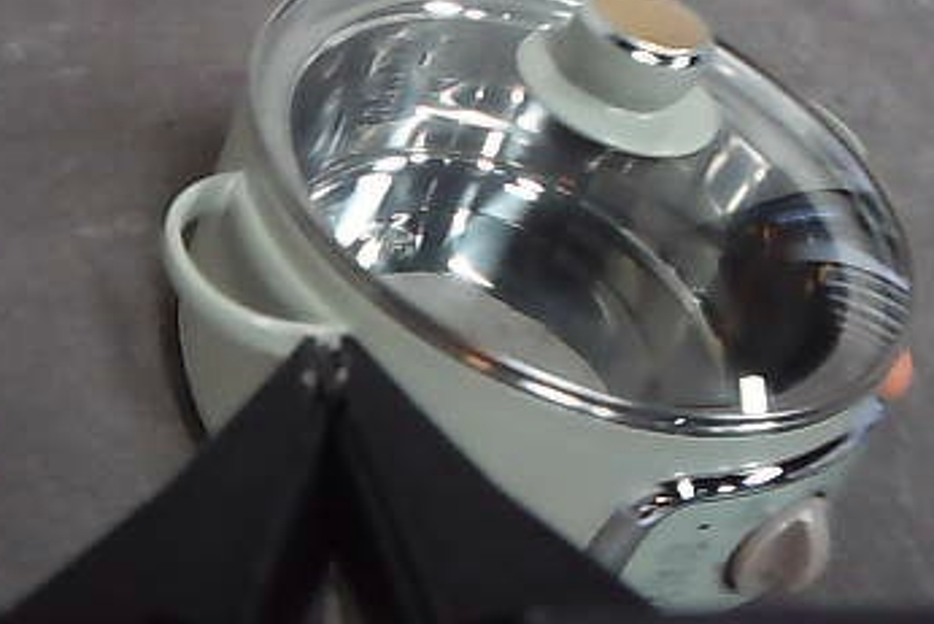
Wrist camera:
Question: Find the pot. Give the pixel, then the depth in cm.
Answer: <255, 293>, 37.9 centimeters

